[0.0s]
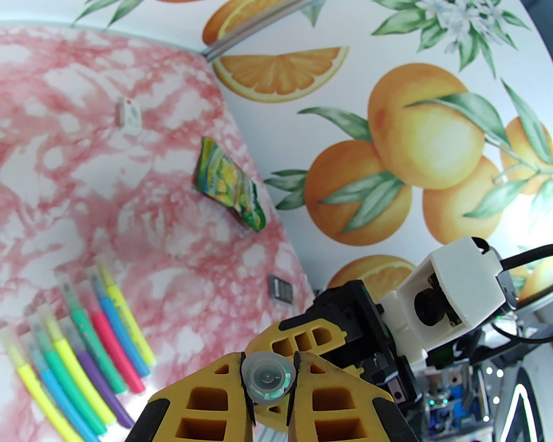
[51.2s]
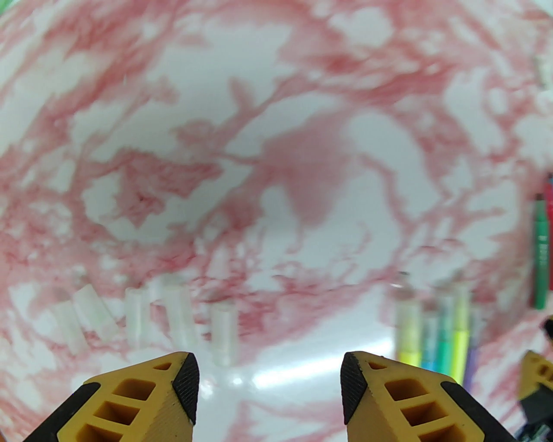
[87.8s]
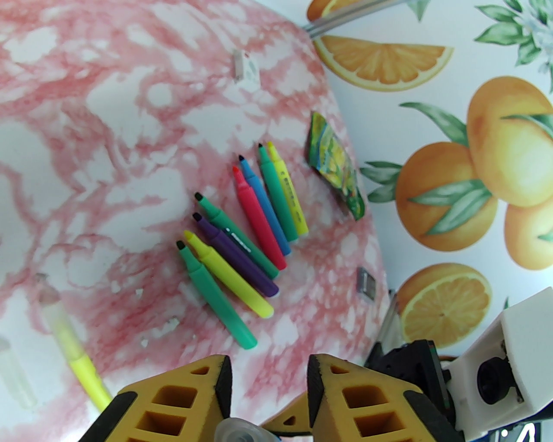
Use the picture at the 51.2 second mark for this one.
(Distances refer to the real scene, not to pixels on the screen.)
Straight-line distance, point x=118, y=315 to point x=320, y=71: 19.9cm.
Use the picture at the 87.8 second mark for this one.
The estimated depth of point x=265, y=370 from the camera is 27.4cm.
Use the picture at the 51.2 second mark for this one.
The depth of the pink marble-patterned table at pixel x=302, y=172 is 16.5cm.
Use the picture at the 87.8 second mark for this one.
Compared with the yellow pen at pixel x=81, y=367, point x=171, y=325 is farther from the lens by 7.5cm.
